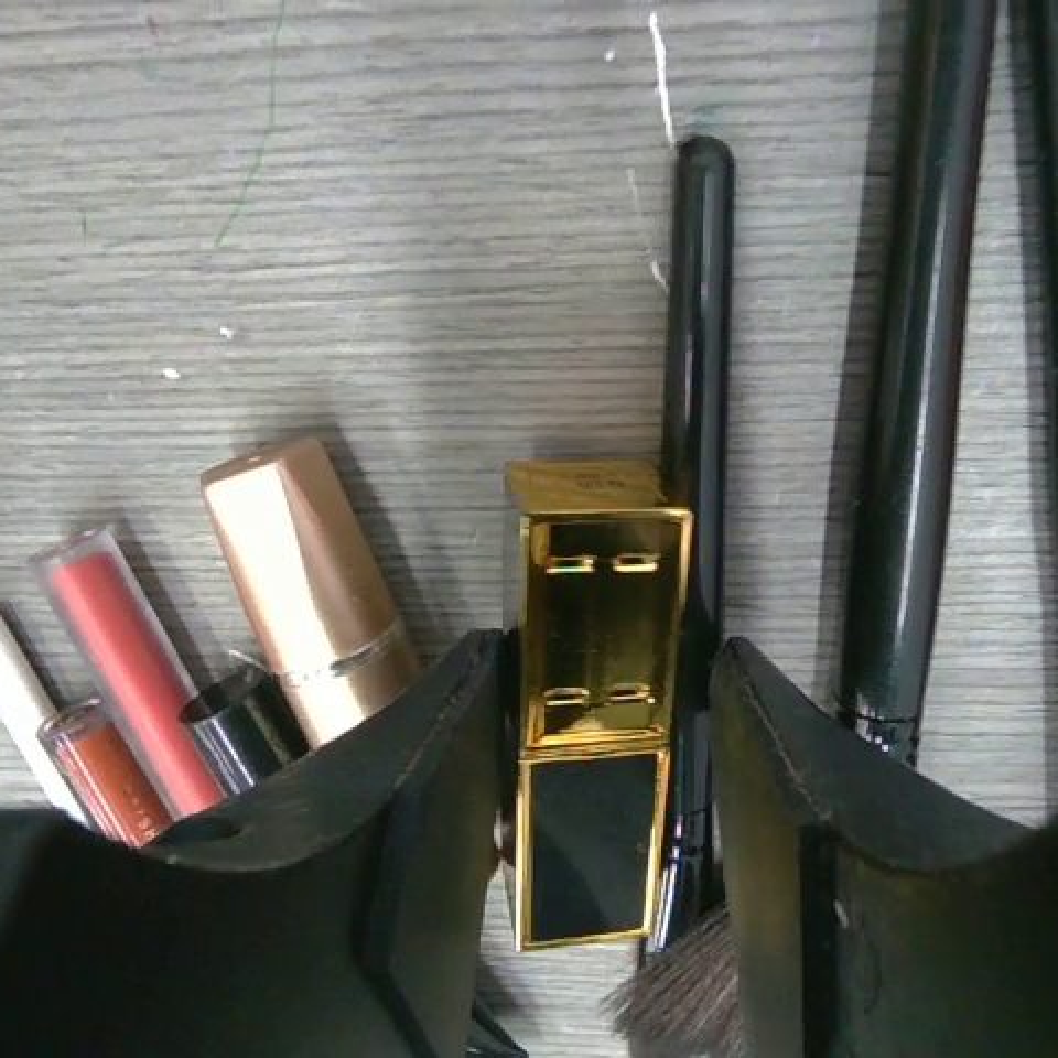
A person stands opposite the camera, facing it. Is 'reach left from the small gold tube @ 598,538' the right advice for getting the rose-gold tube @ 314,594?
No.
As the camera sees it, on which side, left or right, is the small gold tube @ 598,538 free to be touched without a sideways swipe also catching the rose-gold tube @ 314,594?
Right.
